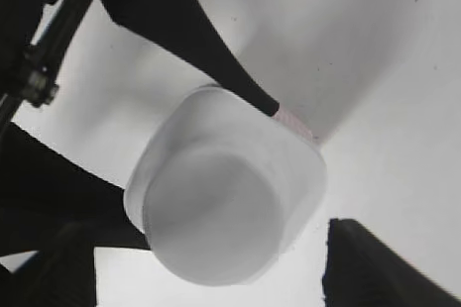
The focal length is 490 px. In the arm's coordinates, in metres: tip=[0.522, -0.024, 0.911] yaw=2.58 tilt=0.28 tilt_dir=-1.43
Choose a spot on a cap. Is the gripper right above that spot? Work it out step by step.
Cap: pixel (212, 216)
Spot straight below the gripper: (221, 236)
Error right in the image ≈ -0.002 m
Error up in the image ≈ 0.006 m
Image right, in the arm's axes = (cos(yaw), sin(yaw)) = (cos(2.58), sin(2.58)) = (-0.846, 0.533)
Image up, in the arm's axes = (-sin(yaw), cos(yaw)) = (-0.533, -0.846)
Move = error right · image right + error up · image up = -0.002 · (-0.846, 0.533) + 0.006 · (-0.533, -0.846) = (-0.002, -0.006) m
Goal = tip + move = (0.522, -0.024) + (-0.002, -0.006) = (0.520, -0.030) m
Length of the move = √((-0.002)² + (-0.006)²) = 0.006 m
Lined up (within 0.02 m)? 0.006 < 0.02, so yes
